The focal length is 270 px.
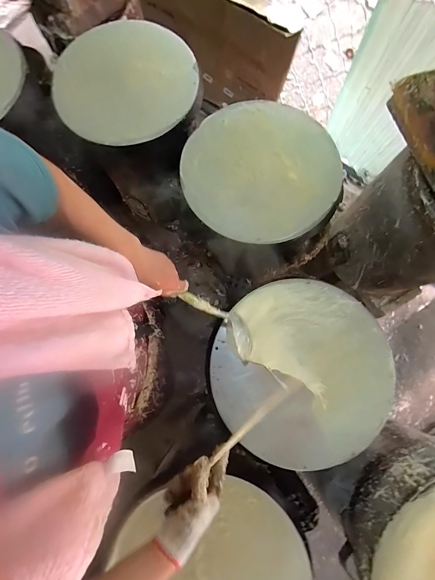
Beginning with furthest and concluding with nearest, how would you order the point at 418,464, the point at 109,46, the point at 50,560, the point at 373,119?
the point at 373,119
the point at 109,46
the point at 418,464
the point at 50,560

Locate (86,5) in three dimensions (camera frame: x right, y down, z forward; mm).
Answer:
(-421, -909, 864)

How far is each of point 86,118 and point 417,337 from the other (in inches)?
68.32

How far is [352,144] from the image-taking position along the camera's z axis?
132.5cm

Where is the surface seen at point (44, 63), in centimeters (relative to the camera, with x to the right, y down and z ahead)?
(-78.4, -102.8, 122.5)

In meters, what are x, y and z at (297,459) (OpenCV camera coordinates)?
(0.164, 0.348, 0.561)

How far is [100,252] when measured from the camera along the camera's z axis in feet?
1.159

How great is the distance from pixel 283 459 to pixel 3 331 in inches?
22.25

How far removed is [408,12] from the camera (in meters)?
0.698

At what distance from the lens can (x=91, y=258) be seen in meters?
0.332

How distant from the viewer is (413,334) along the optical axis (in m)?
1.428

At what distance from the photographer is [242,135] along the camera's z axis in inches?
27.13

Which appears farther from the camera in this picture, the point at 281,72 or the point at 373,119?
the point at 281,72

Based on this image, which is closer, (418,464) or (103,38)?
(418,464)

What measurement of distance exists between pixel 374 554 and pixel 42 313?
685mm

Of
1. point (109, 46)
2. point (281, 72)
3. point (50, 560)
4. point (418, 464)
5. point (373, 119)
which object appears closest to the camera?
point (50, 560)

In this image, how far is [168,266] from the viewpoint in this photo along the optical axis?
0.487 m

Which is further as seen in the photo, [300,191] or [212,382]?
[300,191]

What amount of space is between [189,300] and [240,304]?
0.442ft

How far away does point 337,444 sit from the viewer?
1.851 feet

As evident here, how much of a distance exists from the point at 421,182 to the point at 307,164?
25.2 centimetres

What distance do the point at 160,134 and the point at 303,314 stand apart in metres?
0.580

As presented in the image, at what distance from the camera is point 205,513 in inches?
18.54
